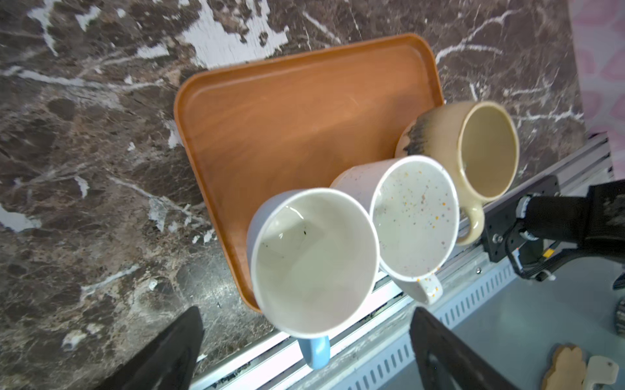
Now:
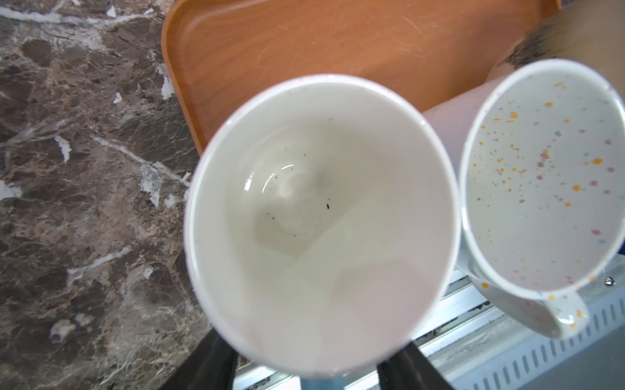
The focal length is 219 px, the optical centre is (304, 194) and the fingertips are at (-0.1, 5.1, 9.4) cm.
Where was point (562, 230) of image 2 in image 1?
[430, 242]
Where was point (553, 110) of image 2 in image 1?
[422, 175]
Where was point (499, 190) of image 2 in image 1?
[404, 215]
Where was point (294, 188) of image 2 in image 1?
[281, 223]
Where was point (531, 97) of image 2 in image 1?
[411, 168]
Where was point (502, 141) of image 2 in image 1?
[404, 186]
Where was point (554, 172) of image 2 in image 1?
[428, 207]
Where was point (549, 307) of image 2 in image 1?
[422, 286]
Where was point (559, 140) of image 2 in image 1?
[428, 190]
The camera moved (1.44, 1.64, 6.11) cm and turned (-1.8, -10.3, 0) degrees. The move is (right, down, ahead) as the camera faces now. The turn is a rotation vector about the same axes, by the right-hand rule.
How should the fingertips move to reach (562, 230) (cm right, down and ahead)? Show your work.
Match in image 1: (430, 242)
Lens distortion: small
Corrected for the turn = (430, 242) rotated by (1.8, 10.3, 0) degrees = (488, 241)
Disparity in x = 488 - 562 = -74 px
Pixels from centre = 488 - 304 = 184 px
Depth = (focal length · move right - pixels from centre · move ahead) / disparity = (219 · 1.44 - 184 · 6.11) / (-74) = (315.36 - 1124.24) / (-74) = -808.88 / (-74) = 10.9 cm
Right of the camera = (x - centre x) · depth / focal length = (562 - 304) · 10.9 / 219 = 12.8 cm
Down from the camera = (y - centre y) · depth / focal length = (230 - 194) · 10.9 / 219 = 1.8 cm
Offset = (right, down, depth) - fingertips = (12.8, 1.8, 10.9) - (-0.1, 5.1, 9.4) = (12.9, -3.3, 1.5) cm
Would closing now pinch that exact spot? no
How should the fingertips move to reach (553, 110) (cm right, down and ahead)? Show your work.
Match in image 1: (422, 175)
Lens distortion: small
Corrected for the turn = (422, 175) rotated by (1.8, 10.3, 0) degrees = (479, 165)
Disparity in x = 479 - 553 = -74 px
Pixels from centre = 479 - 304 = 175 px
Depth = (focal length · move right - pixels from centre · move ahead) / disparity = (219 · 1.44 - 175 · 6.11) / (-74) = (315.36 - 1069.25) / (-74) = -753.89 / (-74) = 10.2 cm
Right of the camera ≈ 11.7 cm
Down from the camera ≈ -3.7 cm
Offset = (right, down, depth) - fingertips = (11.7, -3.7, 10.2) - (-0.1, 5.1, 9.4) = (11.8, -8.8, 0.8) cm
Would closing now pinch that exact spot? no
